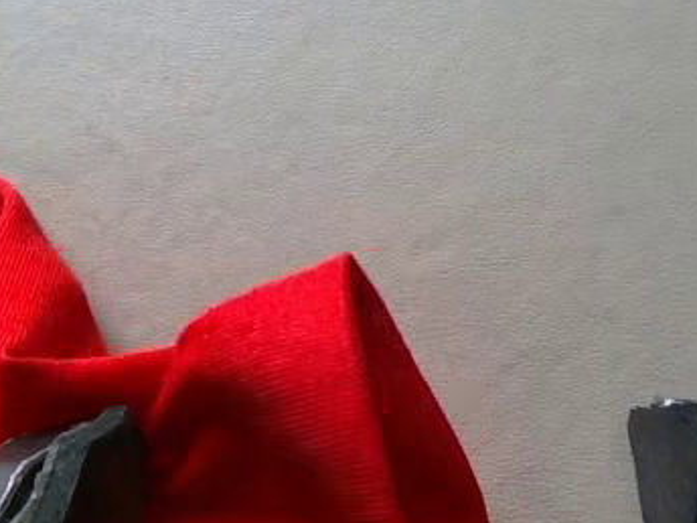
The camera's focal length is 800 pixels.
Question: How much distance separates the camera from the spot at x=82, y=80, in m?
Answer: 0.137 m.

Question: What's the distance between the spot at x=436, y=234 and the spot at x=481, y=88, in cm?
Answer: 2.5 cm.

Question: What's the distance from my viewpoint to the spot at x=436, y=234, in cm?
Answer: 11.7 cm.

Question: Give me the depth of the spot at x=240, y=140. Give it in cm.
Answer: 12.8 cm.

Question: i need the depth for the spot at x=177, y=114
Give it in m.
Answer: 0.132 m.

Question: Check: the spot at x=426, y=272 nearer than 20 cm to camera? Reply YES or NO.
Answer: YES.

